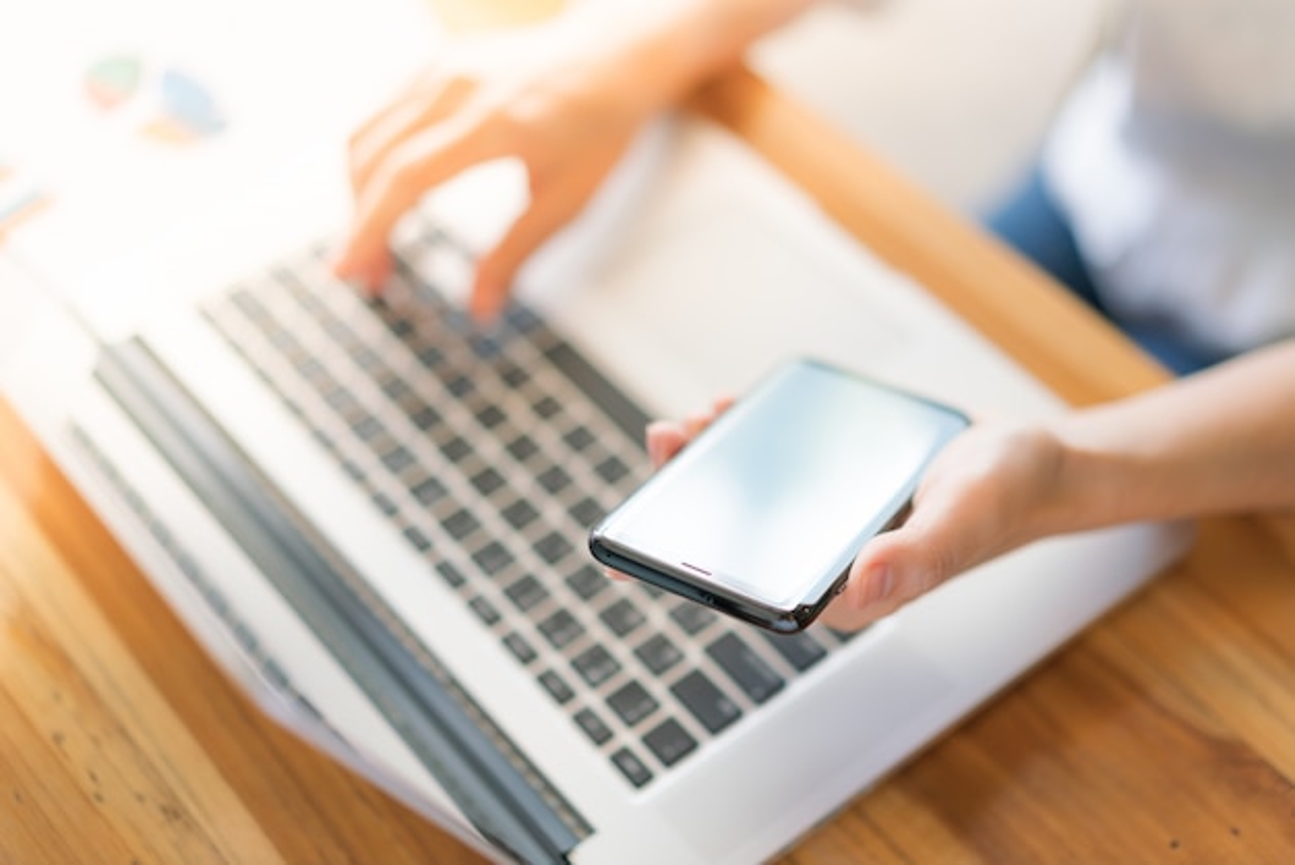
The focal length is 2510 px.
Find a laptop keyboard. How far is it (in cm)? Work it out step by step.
Location: (509, 495)
Opposite edges: (286, 259), (727, 725)
Span in the image = √((727 - 286)² + (725 - 259)²) = 642 px
True span ≈ 25.4 cm
Depth = focal length · true span / span in the image = 2510 · 25.4 / 642 = 99.3 cm
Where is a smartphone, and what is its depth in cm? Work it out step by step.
Location: (780, 495)
Opposite edges: (627, 574), (938, 404)
Span in the image = √((938 - 627)² + (574 - 404)²) = 354 px
True span ≈ 12.8 cm
Depth = focal length · true span / span in the image = 2510 · 12.8 / 354 = 90.8 cm
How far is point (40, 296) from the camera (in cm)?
103.3
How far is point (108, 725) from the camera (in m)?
0.921
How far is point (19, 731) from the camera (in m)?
0.914
